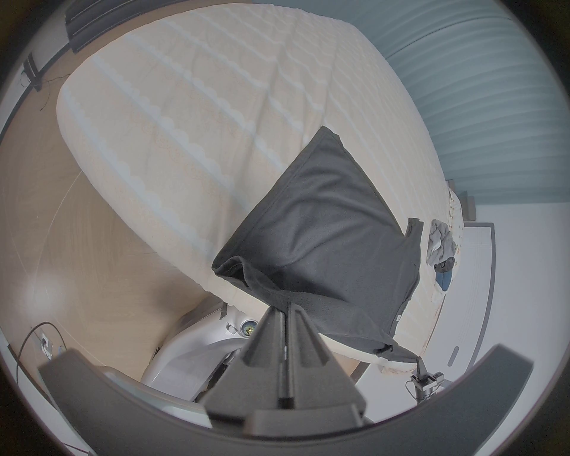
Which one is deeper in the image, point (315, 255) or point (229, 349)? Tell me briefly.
point (229, 349)
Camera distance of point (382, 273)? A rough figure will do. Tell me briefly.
Depth: 33 cm.
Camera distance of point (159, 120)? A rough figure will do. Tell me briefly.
Roughly 14 cm from the viewpoint.
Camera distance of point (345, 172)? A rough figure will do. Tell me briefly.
Depth: 26 cm.
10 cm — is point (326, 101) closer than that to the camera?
no
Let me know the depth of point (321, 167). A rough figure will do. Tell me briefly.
About 24 cm.
